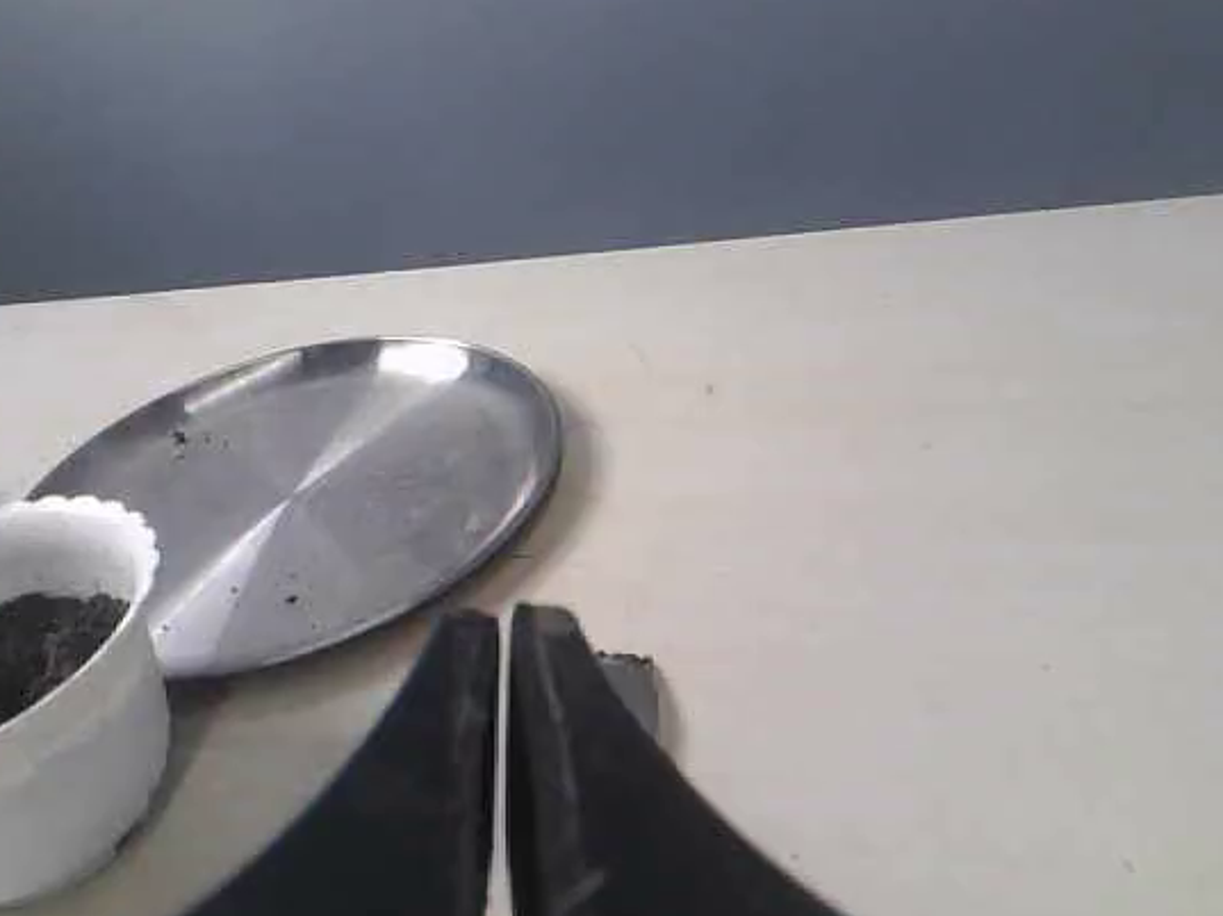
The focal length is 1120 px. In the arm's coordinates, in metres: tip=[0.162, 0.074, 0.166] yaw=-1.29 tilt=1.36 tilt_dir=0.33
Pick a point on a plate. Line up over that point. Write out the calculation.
Plate: at (333, 481)
Spot straight below the gripper: below the image
Gap right in the image ≈ -0.126 m
Gap up in the image ≈ 0.330 m
Image right, in the arm's axes = (cos(yaw), sin(yaw)) = (cos(-1.29), sin(-1.29)) = (0.277, -0.961)
Image up, in the arm's axes = (-sin(yaw), cos(yaw)) = (0.961, 0.277)
Move = gap right × image right + gap up × image up = -0.126 × (0.277, -0.961) + 0.330 × (0.961, 0.277) = (0.282, 0.212) m
Target = tip + move = (0.162, 0.074) + (0.282, 0.212) = (0.444, 0.286) m
Distance to move = √(0.282² + 0.212²) = 0.353 m
Already lined up (within 0.02 m)? 0.353 ≥ 0.02, so no
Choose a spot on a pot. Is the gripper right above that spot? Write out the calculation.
Pot: at (14, 803)
Spot straight below the gripper: below the image
Gap right in the image ≈ -0.172 m
Gap up in the image ≈ 0.120 m
Image right, in the arm's axes = (cos(yaw), sin(yaw)) = (cos(-1.29), sin(-1.29)) = (0.277, -0.961)
Image up, in the arm's axes = (-sin(yaw), cos(yaw)) = (0.961, 0.277)
Move = gap right × image right + gap up × image up = -0.172 × (0.277, -0.961) + 0.120 × (0.961, 0.277) = (0.068, 0.199) m
Target = tip + move = (0.162, 0.074) + (0.068, 0.199) = (0.230, 0.273) m
Distance to move = √(0.068² + 0.199²) = 0.210 m
Lined up (within 0.02 m)? 0.210 ≥ 0.02, so no
